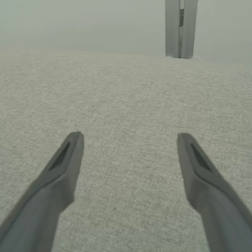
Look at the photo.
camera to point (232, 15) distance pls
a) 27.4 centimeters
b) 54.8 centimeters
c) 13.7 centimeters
b

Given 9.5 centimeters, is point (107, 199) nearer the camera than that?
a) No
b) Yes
a

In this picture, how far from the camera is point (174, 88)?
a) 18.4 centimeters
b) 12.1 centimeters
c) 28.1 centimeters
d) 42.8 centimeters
c

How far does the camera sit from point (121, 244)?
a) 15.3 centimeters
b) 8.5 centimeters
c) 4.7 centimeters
a

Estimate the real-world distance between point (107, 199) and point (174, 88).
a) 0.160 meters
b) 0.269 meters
a

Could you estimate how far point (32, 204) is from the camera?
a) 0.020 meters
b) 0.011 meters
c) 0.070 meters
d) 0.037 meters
c

